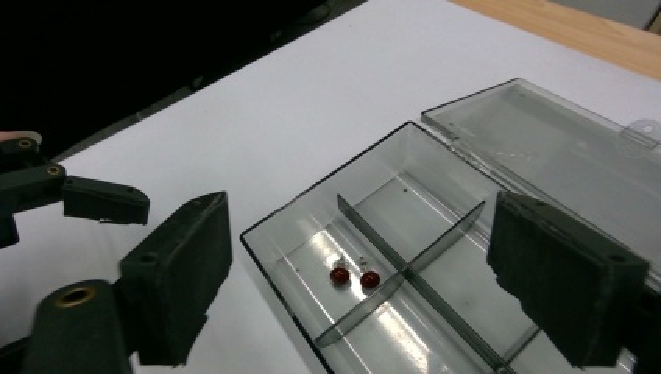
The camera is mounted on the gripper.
<question>Please determine how far apart the spot at column 303, row 151 and the spot at column 47, row 287 are. (in m) Just the number.</question>
<answer>0.197</answer>
<question>Can you tell how far the spot at column 303, row 151 is from the camera? (in m) Just the number.</question>
<answer>0.264</answer>
<question>Tell which is farther away: the spot at column 501, row 172 or the spot at column 47, row 287.</question>
<answer>spot at column 47, row 287</answer>
<question>distance from camera to the spot at column 515, row 312? (in m) Just the number.</question>
<answer>0.174</answer>
